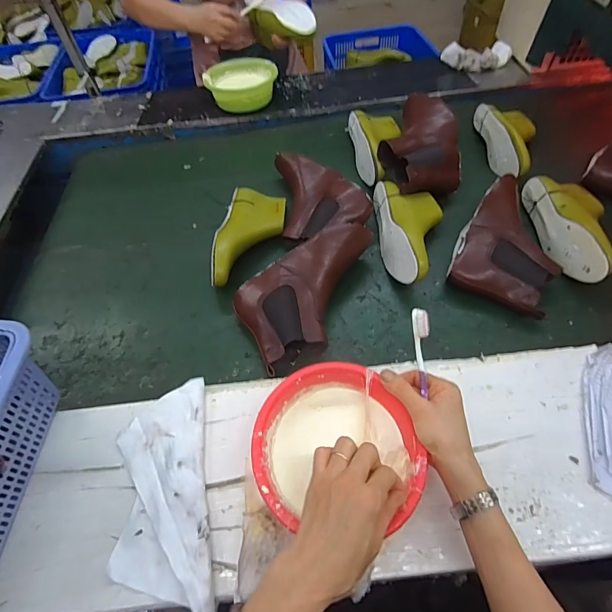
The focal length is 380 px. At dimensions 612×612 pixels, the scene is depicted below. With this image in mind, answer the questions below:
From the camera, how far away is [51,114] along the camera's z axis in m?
1.053

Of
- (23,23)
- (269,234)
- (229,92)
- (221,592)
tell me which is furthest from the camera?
(23,23)

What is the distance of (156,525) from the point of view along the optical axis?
1.511ft

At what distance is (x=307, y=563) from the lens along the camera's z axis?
0.329 meters

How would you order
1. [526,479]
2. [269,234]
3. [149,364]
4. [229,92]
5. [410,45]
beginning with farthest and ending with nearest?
[410,45], [229,92], [269,234], [149,364], [526,479]

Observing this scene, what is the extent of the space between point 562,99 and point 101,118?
1345 millimetres

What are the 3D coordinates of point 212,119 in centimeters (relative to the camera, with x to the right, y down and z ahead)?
(-25.0, -50.4, 99.4)

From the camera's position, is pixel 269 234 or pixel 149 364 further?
pixel 269 234

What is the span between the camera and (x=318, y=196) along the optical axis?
0.756 m

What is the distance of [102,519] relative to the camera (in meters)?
0.475

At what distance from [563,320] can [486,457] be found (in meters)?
0.285

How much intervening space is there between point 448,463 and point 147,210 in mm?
780

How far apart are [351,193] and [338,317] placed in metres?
0.239

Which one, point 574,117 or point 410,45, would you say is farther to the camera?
point 410,45

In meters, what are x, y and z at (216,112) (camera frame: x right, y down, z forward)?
(-0.242, -0.524, 0.999)

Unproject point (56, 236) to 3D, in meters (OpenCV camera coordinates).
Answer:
(-0.550, -0.155, 0.825)

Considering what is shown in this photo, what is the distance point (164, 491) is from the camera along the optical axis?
47.6cm

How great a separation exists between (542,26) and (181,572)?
52.60 inches

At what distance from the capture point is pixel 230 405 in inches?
20.97

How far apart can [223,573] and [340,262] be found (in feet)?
1.479

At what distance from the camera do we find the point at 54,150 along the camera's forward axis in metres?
0.969

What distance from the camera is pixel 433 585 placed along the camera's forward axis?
470 millimetres

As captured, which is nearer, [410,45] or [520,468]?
[520,468]
